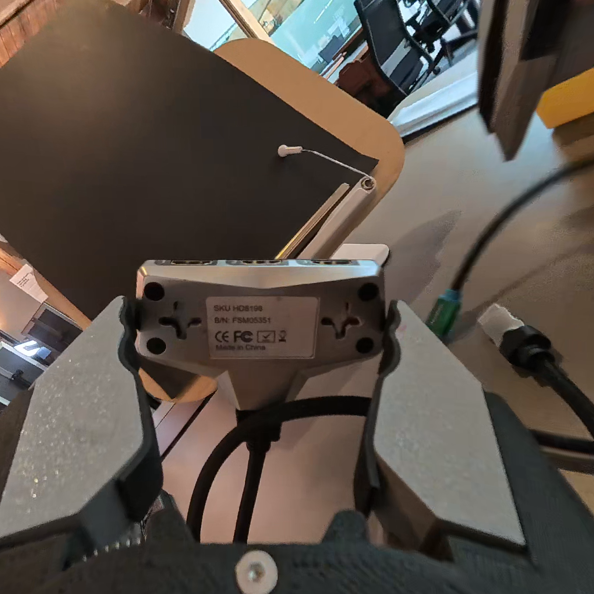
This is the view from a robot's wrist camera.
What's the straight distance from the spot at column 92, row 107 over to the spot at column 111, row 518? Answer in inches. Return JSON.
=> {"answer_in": 17.9}
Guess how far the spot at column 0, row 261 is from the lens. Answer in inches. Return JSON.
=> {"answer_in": 155.2}
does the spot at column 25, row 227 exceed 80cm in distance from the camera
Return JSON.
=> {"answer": false}
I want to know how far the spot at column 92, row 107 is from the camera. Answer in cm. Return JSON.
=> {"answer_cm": 38.6}
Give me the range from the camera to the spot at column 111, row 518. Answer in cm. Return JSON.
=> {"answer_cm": 5.8}
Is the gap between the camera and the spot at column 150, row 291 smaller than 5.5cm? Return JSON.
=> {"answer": false}
